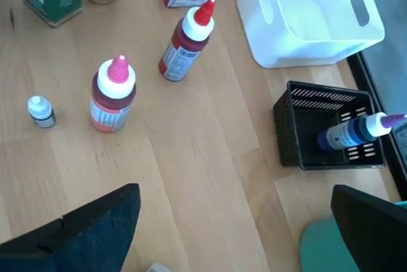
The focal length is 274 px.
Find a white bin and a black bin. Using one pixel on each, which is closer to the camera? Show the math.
White bin: pixel (315, 29), depth ≈ 45.9 cm
Black bin: pixel (308, 132), depth ≈ 40.4 cm
Depths: 40.4 < 45.9
Closer to the camera: black bin
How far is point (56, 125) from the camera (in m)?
0.269
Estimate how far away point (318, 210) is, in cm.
38.1
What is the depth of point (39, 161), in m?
0.257
